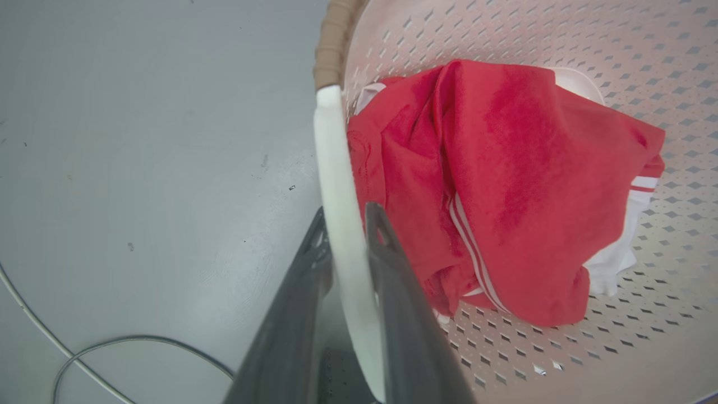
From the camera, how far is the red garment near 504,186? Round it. 0.20 meters
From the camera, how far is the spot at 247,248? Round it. 0.40 meters
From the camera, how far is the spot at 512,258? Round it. 0.21 meters
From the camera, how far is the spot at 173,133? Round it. 0.40 meters
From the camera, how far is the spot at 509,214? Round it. 0.21 meters
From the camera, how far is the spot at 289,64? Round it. 0.41 meters
